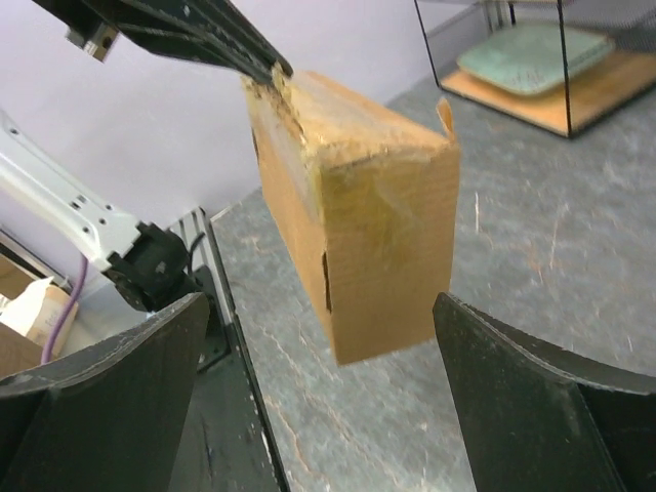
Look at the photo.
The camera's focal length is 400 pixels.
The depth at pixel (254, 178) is 819 mm.
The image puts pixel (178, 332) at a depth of 120 mm.
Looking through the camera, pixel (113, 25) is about 181 mm away.
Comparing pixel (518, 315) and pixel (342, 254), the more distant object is pixel (518, 315).
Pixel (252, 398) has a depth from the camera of 419 mm.
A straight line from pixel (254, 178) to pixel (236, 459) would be 562 mm long.
